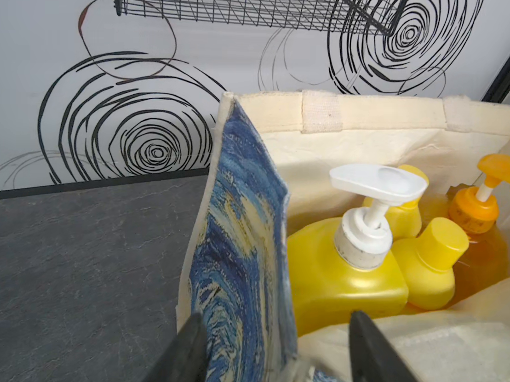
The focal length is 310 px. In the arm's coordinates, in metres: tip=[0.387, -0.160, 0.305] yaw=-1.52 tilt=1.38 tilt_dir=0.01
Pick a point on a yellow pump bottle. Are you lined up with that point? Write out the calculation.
Yellow pump bottle: at (345, 283)
Spot straight below the gripper: below the image
Gap right in the image ≈ 0.062 m
Gap up in the image ≈ 0.066 m
Image right, in the arm's axes = (cos(yaw), sin(yaw)) = (cos(-1.52), sin(-1.52)) = (0.051, -0.999)
Image up, in the arm's axes = (-sin(yaw), cos(yaw)) = (0.999, 0.051)
Move = gap right × image right + gap up × image up = 0.062 × (0.051, -0.999) + 0.066 × (0.999, 0.051) = (0.069, -0.059) m
New position = tip + move = (0.387, -0.160) + (0.069, -0.059) = (0.456, -0.219) m
Length of the move = √(0.069² + (-0.059)²) = 0.091 m
Lined up (within 0.02 m)? 0.091 ≥ 0.02, so no
